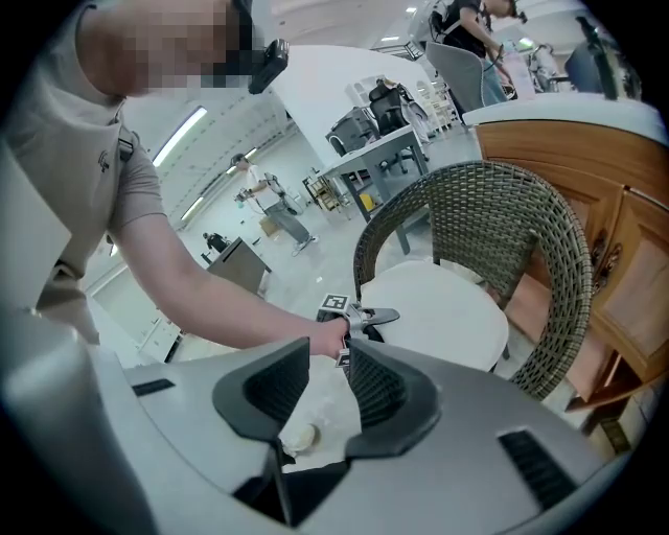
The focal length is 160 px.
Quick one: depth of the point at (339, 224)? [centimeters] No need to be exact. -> Somewhere near 241 cm.
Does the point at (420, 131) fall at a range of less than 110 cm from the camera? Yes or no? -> No.
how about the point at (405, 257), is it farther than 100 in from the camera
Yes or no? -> No.
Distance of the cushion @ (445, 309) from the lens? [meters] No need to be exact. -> Roughly 0.34 m.
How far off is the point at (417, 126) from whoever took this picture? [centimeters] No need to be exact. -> Roughly 259 cm from the viewpoint.
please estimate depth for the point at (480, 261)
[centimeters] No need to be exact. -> It's roughly 30 cm from the lens.
